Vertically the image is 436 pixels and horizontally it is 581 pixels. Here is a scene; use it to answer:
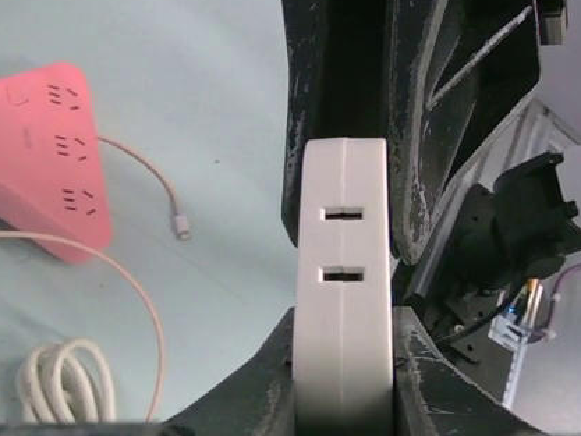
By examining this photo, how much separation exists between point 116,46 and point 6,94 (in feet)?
0.477

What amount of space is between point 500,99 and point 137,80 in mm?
423

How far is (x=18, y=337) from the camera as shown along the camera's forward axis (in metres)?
0.404

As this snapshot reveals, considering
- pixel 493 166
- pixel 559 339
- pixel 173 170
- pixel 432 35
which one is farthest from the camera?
pixel 493 166

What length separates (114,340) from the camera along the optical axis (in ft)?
1.396

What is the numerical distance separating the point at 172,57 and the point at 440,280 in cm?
31.9

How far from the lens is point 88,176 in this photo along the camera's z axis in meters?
0.439

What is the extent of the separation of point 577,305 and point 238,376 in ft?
2.048

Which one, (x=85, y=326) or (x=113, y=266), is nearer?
(x=85, y=326)

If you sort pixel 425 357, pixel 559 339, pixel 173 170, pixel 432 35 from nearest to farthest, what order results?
1. pixel 425 357
2. pixel 432 35
3. pixel 173 170
4. pixel 559 339

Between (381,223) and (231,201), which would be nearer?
(381,223)

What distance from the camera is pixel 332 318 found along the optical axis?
10.3 centimetres

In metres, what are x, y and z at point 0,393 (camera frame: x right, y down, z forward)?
(-0.177, 0.109, 0.385)

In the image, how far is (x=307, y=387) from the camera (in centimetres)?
9.8

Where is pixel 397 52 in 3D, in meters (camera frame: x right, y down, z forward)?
(0.025, -0.037, 0.135)

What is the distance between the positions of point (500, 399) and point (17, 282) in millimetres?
408

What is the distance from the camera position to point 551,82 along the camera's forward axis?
2.440 ft

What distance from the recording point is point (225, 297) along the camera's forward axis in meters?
0.473

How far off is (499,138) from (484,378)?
1.009ft

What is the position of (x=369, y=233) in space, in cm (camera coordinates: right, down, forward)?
(1.5, 0.3, 11.4)

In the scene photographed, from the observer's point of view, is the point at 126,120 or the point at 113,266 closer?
the point at 113,266

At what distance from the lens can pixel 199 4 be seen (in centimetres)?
60.7

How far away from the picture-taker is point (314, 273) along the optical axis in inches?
4.31
